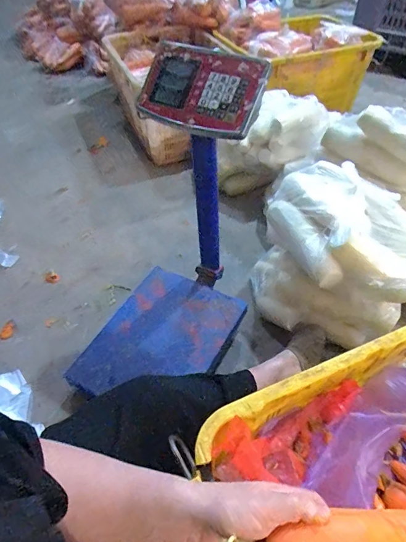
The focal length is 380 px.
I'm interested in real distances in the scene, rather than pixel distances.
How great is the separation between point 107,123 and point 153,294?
4.630 ft

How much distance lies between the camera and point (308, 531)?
1.012 ft

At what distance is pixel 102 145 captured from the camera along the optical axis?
208.0 cm

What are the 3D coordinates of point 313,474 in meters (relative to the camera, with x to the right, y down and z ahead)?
(0.155, 0.287, 0.533)

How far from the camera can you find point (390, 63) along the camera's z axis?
2074 mm

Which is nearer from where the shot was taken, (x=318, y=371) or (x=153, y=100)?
(x=318, y=371)

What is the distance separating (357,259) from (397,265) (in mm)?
98

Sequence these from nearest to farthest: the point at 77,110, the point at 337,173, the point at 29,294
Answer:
the point at 337,173 → the point at 29,294 → the point at 77,110

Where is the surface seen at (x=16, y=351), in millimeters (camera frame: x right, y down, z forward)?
(-506, 219, 1027)

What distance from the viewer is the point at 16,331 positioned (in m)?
1.06

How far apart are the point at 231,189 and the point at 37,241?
2.350 ft

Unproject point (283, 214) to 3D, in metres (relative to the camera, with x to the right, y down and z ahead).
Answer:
(0.203, -0.143, 0.954)

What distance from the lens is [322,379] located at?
23.07 inches

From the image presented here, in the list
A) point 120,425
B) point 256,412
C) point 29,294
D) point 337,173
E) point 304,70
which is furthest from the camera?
point 304,70

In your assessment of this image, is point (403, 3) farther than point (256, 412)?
Yes

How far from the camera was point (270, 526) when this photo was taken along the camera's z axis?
12.28 inches

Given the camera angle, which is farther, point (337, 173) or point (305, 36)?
point (305, 36)

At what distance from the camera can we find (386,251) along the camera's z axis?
821 mm

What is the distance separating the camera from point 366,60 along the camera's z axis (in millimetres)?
1717

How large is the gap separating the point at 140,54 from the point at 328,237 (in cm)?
171.4

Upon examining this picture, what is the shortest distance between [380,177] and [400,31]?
1590mm

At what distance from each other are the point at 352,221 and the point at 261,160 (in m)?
0.55

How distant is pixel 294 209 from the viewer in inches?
36.65
